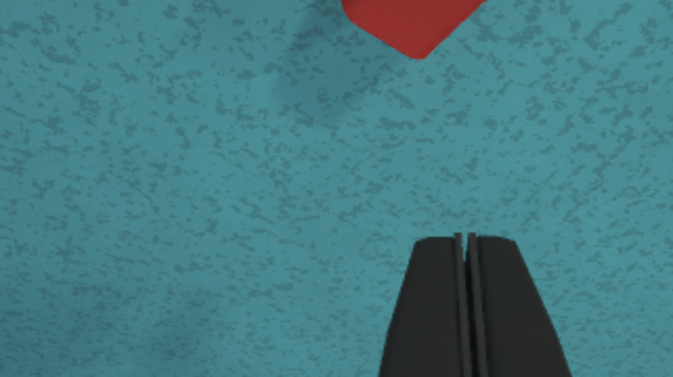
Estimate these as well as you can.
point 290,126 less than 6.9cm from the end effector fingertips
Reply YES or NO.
NO
